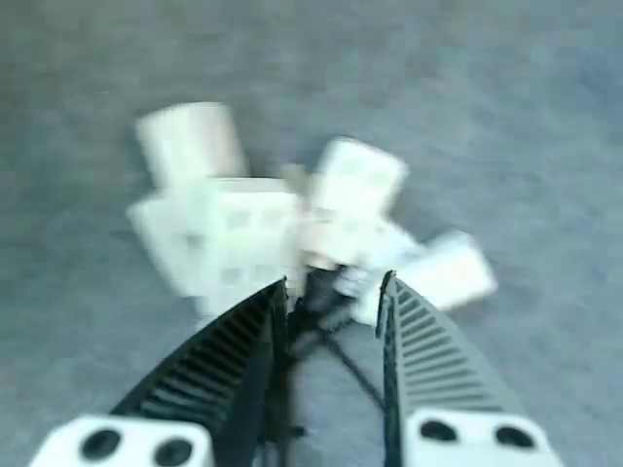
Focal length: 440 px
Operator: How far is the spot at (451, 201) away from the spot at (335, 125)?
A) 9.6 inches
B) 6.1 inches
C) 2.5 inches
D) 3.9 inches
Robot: C)
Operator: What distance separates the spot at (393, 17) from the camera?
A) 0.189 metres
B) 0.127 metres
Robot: A)
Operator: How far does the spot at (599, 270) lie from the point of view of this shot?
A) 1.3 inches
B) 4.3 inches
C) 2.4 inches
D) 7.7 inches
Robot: D)
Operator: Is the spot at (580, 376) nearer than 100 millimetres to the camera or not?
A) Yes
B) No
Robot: B)
